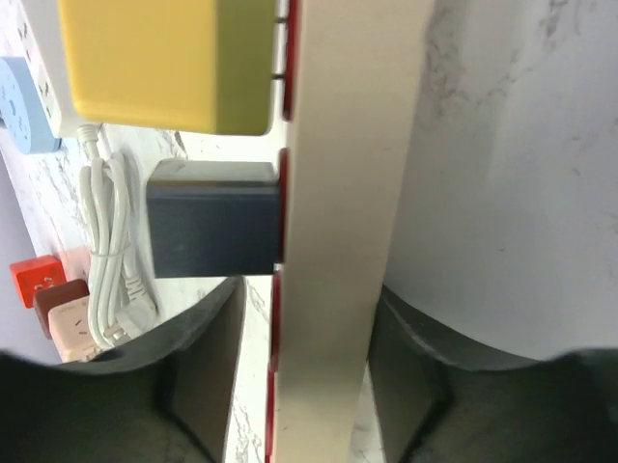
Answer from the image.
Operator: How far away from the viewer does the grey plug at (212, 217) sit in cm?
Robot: 9.7 cm
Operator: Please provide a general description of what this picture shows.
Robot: Two dark gripper fingers are positioned on either side of a long beige bar with yellow and dark grey blocks attached to its side, while a white cable and several small coloured objects lie on a pale marbled surface.
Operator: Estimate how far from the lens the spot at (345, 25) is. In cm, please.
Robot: 8.3 cm
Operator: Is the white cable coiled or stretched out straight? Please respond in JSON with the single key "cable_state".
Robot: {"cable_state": "coiled"}
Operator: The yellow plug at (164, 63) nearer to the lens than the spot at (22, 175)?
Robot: Yes
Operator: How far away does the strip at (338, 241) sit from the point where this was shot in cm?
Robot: 10.1 cm
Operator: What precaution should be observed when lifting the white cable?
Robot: Avoid kinking or tugging it.
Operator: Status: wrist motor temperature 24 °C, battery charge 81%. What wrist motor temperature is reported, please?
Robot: The reported wrist motor temperature is 24 °C.
